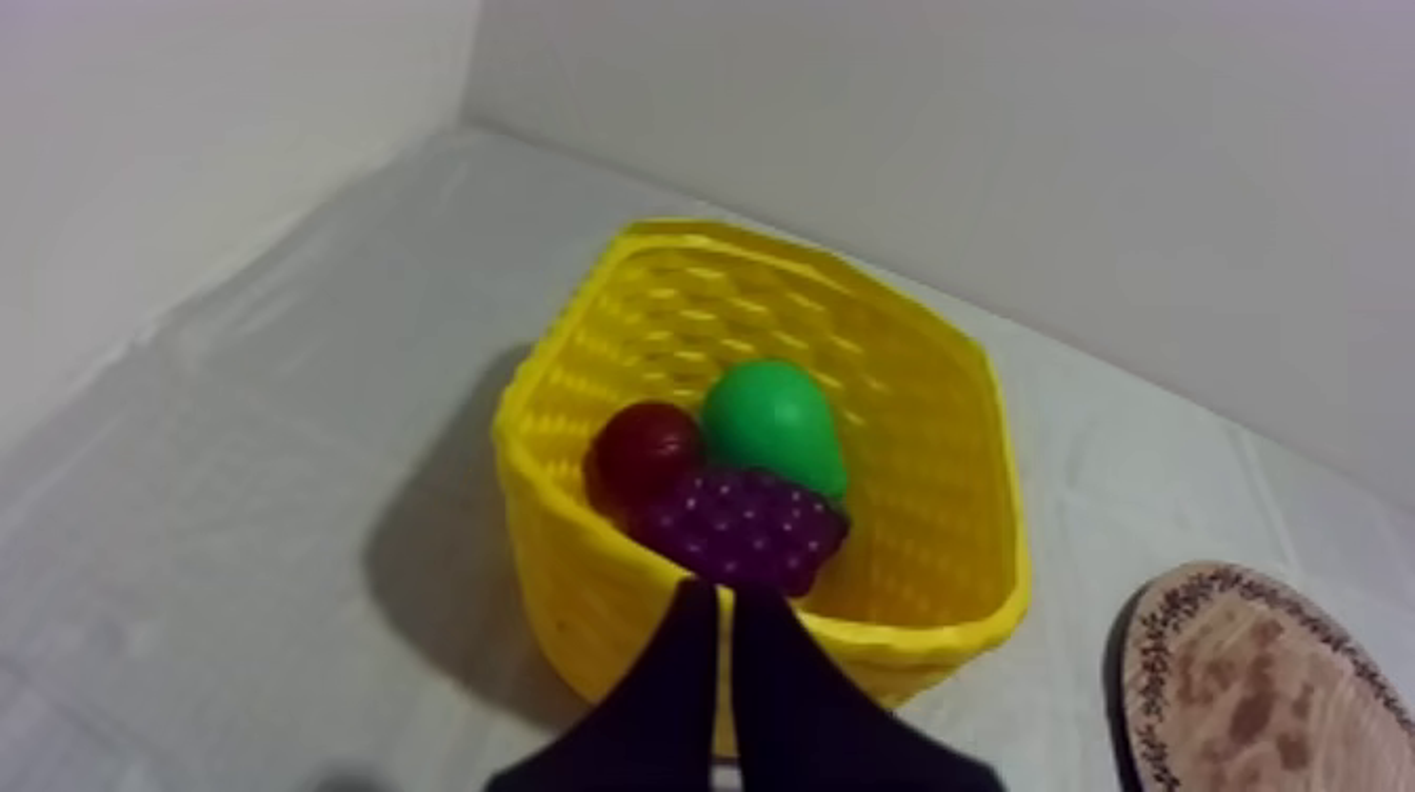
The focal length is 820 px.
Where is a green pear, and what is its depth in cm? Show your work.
Pixel: (773, 422)
Edges: (709, 395), (841, 445)
Span in the image = sqrt((841 - 709)^2 + (445 - 395)^2) = 141 px
Physical span ≈ 6.7 cm
Distance = focal length * physical span / span in the image = 820 * 6.7 / 141 = 39.0 cm
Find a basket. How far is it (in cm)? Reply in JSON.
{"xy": [929, 443], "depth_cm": 36.7}
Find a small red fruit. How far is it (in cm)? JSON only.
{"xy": [641, 451], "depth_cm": 34.8}
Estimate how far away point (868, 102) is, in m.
0.575
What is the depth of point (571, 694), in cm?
28.6
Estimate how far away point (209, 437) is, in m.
0.337
